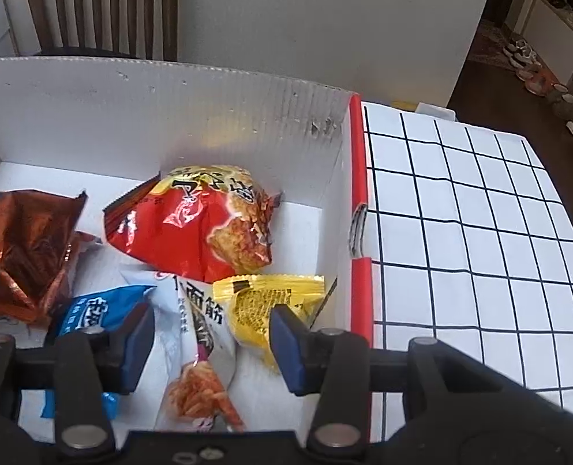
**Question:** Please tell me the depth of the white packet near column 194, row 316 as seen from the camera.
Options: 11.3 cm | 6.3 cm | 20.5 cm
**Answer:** 20.5 cm

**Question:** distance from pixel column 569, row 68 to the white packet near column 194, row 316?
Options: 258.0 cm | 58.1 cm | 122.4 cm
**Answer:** 258.0 cm

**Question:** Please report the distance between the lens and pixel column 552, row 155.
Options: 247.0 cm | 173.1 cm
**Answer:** 173.1 cm

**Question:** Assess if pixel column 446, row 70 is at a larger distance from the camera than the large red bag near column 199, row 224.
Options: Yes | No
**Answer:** Yes

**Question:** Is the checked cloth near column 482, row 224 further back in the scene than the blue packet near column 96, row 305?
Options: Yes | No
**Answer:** Yes

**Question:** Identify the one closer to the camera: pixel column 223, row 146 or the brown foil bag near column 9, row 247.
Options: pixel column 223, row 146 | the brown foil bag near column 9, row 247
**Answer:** the brown foil bag near column 9, row 247

